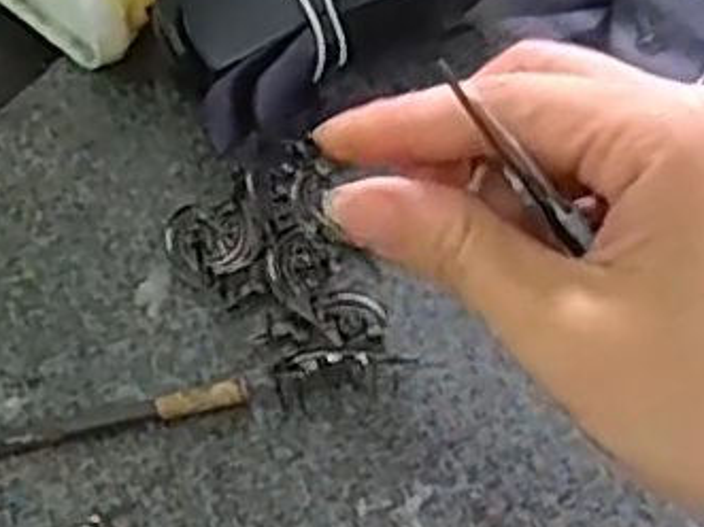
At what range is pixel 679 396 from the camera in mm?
230

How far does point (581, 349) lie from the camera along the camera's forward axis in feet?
0.775

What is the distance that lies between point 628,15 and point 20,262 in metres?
0.223

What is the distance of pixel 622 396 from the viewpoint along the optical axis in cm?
23.5

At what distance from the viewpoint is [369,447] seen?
331mm

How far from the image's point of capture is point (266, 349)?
34.4 cm

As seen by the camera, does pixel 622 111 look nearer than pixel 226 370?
Yes

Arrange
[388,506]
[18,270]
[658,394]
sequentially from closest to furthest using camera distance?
[658,394] → [388,506] → [18,270]

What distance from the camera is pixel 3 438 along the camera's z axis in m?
0.330

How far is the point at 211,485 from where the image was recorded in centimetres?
32.6

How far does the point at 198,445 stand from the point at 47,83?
13.9 cm

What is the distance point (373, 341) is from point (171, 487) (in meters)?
0.069

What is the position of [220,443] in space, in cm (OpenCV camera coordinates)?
(-3.6, 4.9, 33.2)

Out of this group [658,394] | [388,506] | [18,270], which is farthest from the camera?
[18,270]

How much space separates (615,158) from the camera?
0.766 ft

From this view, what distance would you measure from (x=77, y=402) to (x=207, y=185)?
7.9cm

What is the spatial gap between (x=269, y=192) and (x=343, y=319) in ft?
0.158

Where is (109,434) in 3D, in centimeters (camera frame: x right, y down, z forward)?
(-6.6, 4.7, 33.3)

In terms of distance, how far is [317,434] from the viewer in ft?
1.092

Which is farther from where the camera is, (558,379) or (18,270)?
(18,270)

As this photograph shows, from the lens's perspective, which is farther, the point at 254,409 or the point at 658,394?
the point at 254,409

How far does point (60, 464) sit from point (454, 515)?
106mm

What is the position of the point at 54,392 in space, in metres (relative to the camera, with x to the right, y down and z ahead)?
(-0.084, 0.036, 0.340)
